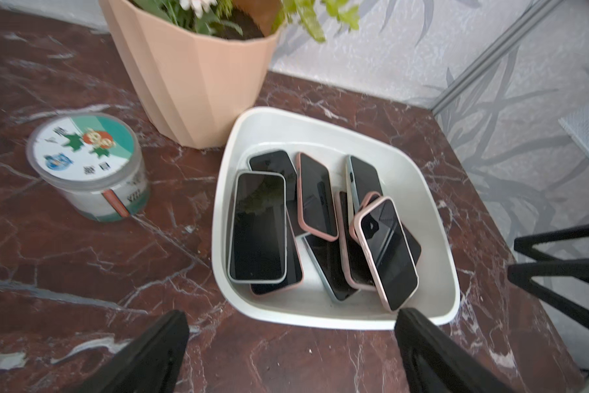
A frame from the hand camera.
Given the gripper's current pointing direction, how far ahead of the fingertips is the pink-cased black-screened phone seen at x=317, y=210?
[1] 23.1 cm
[2] 9.5 cm
[3] 14.8 cm
[1] 23.1 cm
Would you say the end effector should go up or down, in its camera view, to point directly at the white storage box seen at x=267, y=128?
[1] down
[2] up
[2] up
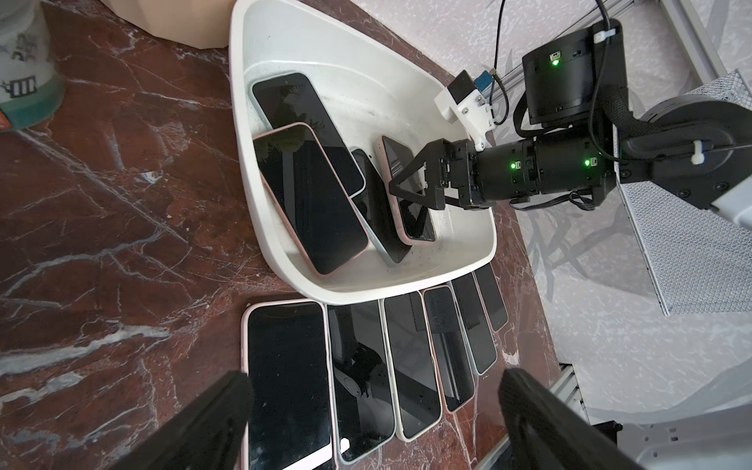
Given the gripper's current pointing direction, how far ahead of the fingertips is the shallow white plastic storage box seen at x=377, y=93?
[1] 78.1 cm
[2] 37.8 cm
[2] 37.8 cm
Would you say the end effector should go up or down, in its camera view, to point directly at the shallow white plastic storage box?
[1] down
[2] up
[2] up
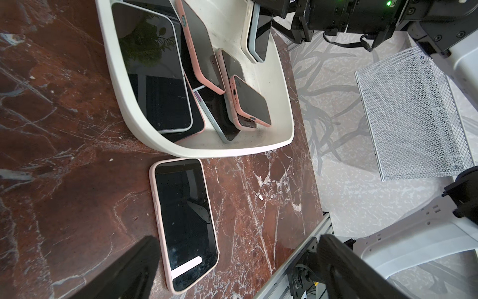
Given the gripper's current pointing direction, how far ahead of the fingertips is the pink-cased phone seen at x=168, y=276?
[1] 7.2 cm
[2] 4.7 cm
[2] 4.7 cm
Would you say the end effector should go up or down, in its camera view, to point directly at the white storage box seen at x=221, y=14?
[1] down
[2] up
[2] up
